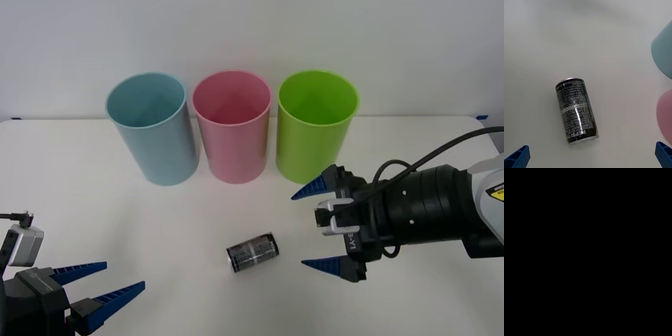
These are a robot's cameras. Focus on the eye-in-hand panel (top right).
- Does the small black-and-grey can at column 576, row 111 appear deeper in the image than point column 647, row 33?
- no
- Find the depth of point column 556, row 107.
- about 31.5cm
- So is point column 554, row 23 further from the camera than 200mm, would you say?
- yes
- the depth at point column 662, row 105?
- about 36.7cm
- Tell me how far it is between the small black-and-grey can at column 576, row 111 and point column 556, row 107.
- about 5.9cm
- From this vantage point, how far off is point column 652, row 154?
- about 33.0cm
